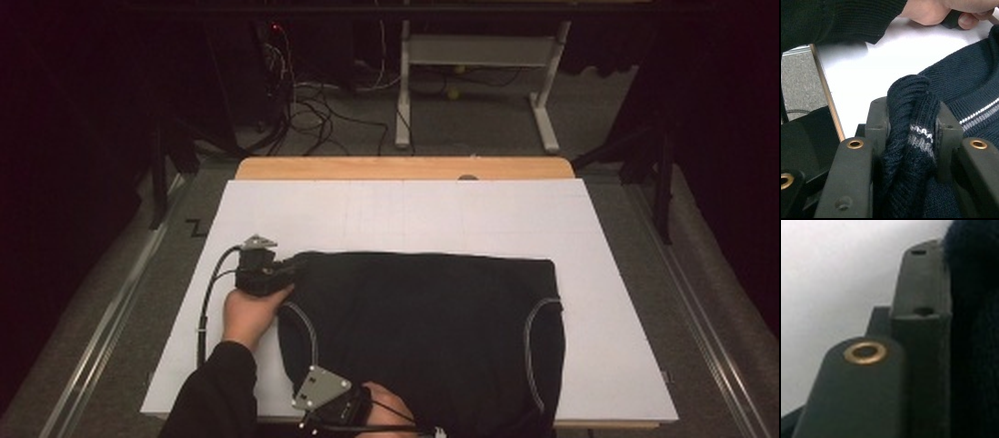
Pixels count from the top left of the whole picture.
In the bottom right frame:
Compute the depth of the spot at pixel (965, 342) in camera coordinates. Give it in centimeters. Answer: I'd estimate 9.1 centimeters.
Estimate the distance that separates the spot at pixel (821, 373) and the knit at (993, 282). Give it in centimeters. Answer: I'd say 3.9 centimeters.
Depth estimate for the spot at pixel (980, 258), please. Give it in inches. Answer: I'd say 3.7 inches.
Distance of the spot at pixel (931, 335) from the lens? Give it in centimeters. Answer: About 8.2 centimeters.
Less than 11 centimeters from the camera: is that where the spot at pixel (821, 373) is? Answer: yep
